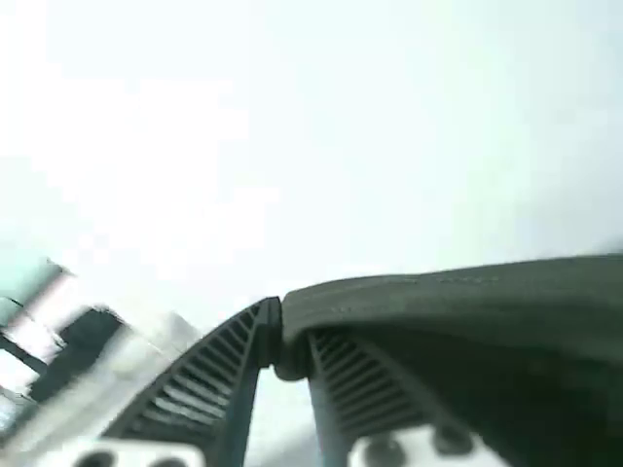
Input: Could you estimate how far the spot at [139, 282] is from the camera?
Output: 592 mm
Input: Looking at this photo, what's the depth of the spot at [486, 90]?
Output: 481 mm
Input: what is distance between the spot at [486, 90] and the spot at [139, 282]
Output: 488 mm
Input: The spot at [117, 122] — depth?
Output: 525 mm
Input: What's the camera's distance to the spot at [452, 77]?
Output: 481 mm
